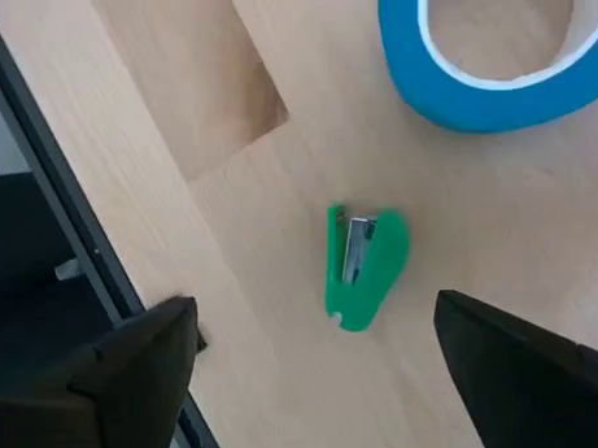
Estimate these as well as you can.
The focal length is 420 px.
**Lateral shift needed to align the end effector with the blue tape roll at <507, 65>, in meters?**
Right: 0.056 meters

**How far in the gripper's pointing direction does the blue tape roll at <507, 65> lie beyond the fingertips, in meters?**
0.033 meters

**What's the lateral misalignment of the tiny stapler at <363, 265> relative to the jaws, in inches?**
Right: 0.6 inches

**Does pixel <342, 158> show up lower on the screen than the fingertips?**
No

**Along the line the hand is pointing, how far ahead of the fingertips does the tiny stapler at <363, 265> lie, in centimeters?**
2.2 centimeters

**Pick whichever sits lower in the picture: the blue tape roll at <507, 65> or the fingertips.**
The fingertips

